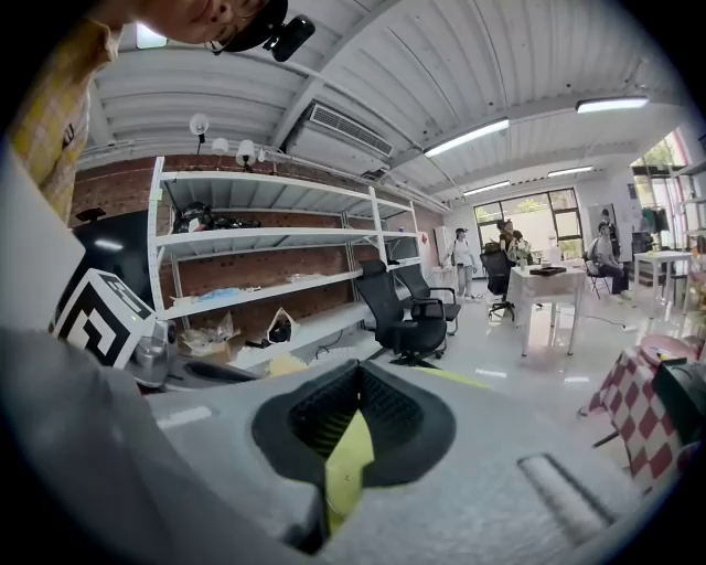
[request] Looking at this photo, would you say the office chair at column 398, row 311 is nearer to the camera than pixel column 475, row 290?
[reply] yes
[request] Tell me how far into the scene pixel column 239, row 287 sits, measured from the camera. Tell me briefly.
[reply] Depth: 4.8ft.
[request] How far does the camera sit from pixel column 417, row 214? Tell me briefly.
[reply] 13.7ft.
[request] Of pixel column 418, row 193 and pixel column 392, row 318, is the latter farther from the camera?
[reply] no
